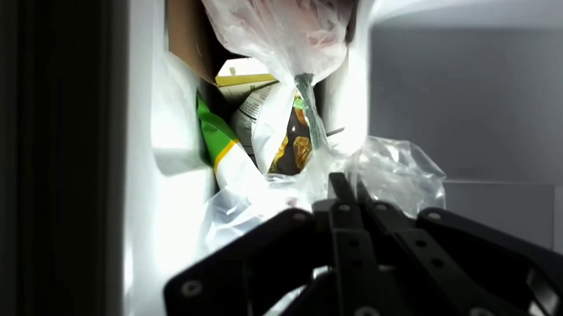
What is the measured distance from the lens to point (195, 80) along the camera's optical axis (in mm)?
322

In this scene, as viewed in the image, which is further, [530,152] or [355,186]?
[530,152]

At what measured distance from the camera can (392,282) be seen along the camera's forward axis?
8.8 cm

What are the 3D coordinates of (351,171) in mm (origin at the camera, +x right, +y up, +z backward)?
(34, -7, -165)

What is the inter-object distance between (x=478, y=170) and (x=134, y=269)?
9.96 inches

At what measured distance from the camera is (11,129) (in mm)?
125

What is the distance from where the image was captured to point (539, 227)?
0.880 ft

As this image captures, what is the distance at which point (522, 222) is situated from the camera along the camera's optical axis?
0.266m

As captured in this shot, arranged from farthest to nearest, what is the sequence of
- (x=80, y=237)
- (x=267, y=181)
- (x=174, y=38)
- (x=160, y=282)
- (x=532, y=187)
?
(x=267, y=181)
(x=532, y=187)
(x=174, y=38)
(x=160, y=282)
(x=80, y=237)

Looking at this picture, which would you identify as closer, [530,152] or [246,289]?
[246,289]

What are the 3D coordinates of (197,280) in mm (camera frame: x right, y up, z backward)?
(-24, -33, -88)

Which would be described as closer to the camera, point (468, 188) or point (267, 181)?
point (468, 188)

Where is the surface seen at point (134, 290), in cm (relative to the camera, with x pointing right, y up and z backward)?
(-7.2, -6.4, -15.6)

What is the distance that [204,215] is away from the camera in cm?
33.3

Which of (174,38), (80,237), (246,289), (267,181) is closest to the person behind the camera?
(246,289)

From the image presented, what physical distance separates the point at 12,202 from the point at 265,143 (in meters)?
0.247

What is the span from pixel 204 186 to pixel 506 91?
0.282 m

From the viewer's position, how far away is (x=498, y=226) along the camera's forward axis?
265 millimetres

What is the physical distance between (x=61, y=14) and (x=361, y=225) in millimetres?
142

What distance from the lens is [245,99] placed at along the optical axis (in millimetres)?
406

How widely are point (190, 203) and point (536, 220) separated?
0.947ft

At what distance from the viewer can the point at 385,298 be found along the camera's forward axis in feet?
0.243

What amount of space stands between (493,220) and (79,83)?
0.977 feet
